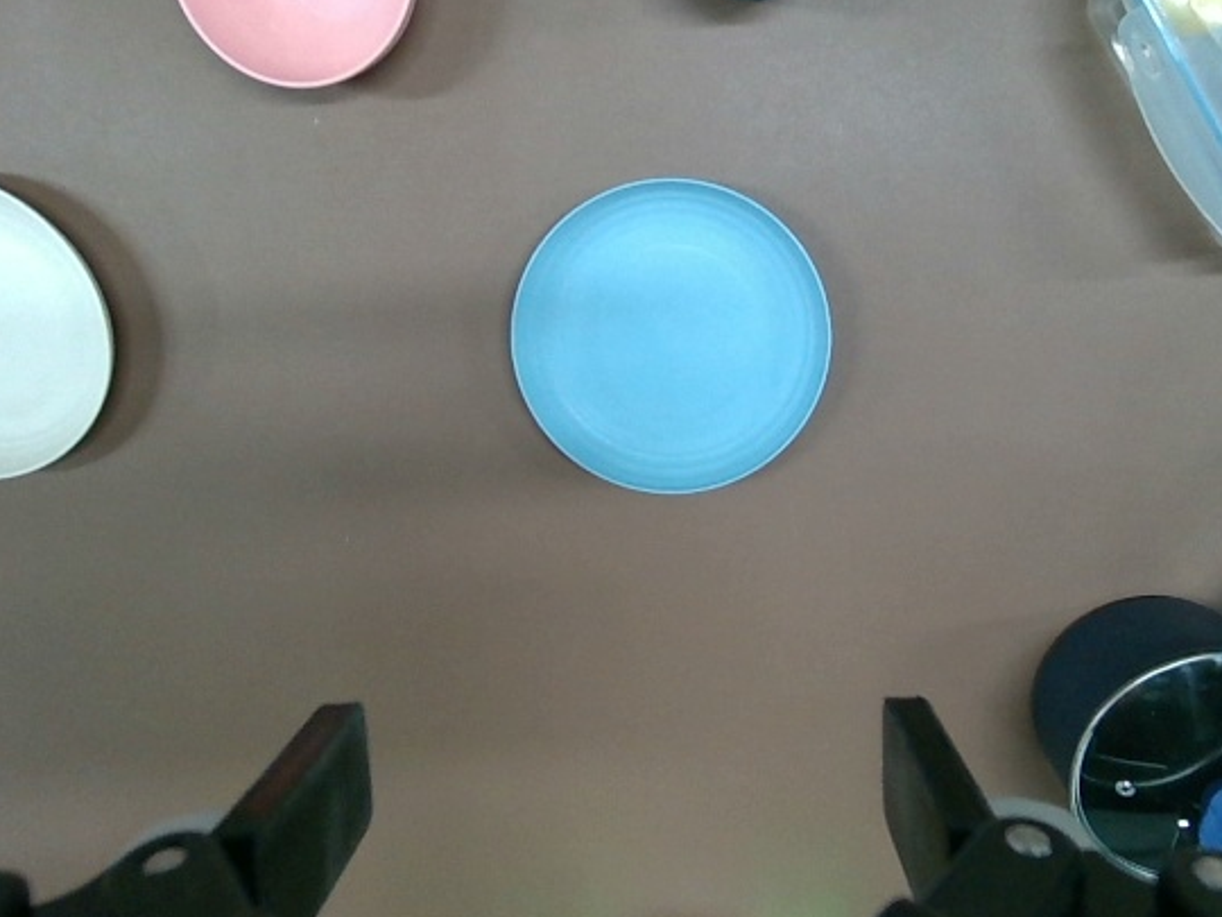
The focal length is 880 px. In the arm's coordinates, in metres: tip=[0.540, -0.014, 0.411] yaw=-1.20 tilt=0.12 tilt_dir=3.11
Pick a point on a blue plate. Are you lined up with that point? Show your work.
Blue plate: at (668, 322)
Spot straight below the gripper: (692, 342)
Error right in the picture ≈ -0.015 m
Error up in the picture ≈ 0.013 m
Picture right, in the arm's axes = (cos(yaw), sin(yaw)) = (cos(-1.20), sin(-1.20)) = (0.362, -0.932)
Picture up, in the arm's axes = (-sin(yaw), cos(yaw)) = (0.932, 0.362)
Move = error right * picture right + error up * picture up = -0.015 * (0.362, -0.932) + 0.013 * (0.932, 0.362) = (0.007, 0.019) m
Target = tip + move = (0.540, -0.014) + (0.007, 0.019) = (0.547, 0.005) m
Length of the move = sqrt(0.007^2 + 0.019^2) = 0.02025 m
Lined up (within 0.02 m)? 0.02025 >= 0.02, so no
